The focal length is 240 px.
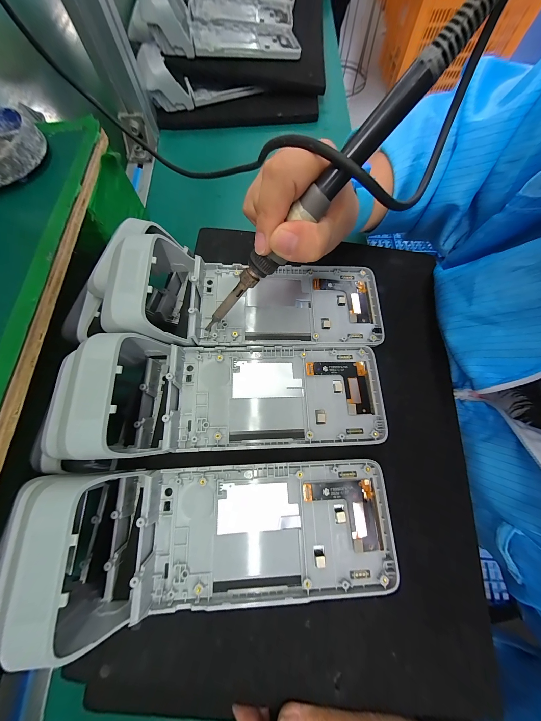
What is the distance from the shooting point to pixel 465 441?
194 millimetres

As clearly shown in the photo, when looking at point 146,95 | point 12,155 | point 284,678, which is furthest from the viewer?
point 146,95

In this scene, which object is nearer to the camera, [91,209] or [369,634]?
[369,634]

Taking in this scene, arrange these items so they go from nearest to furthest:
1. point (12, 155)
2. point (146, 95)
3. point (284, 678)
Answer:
1. point (284, 678)
2. point (12, 155)
3. point (146, 95)

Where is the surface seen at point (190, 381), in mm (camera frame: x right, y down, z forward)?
(-64, 17, 194)

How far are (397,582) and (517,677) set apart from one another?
0.455 feet

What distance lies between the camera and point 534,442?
0.135m

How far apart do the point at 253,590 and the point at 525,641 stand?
255mm

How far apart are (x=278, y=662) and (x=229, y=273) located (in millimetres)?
281

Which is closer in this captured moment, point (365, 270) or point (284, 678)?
point (284, 678)

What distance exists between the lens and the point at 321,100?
0.379 metres

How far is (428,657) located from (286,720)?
0.091 metres

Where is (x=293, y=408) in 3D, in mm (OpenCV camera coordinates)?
(18, 38, 189)

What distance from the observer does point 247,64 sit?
37.2 centimetres

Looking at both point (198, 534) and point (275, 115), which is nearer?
point (198, 534)

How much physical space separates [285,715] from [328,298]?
271 mm

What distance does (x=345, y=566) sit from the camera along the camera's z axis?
0.158 m

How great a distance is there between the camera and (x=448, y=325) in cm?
19.2

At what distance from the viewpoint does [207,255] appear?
239 millimetres

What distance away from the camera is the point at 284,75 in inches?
14.67

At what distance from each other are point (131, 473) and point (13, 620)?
72 mm

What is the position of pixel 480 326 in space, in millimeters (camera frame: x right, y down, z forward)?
(152, -25, 174)

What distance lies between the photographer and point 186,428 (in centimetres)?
18.1
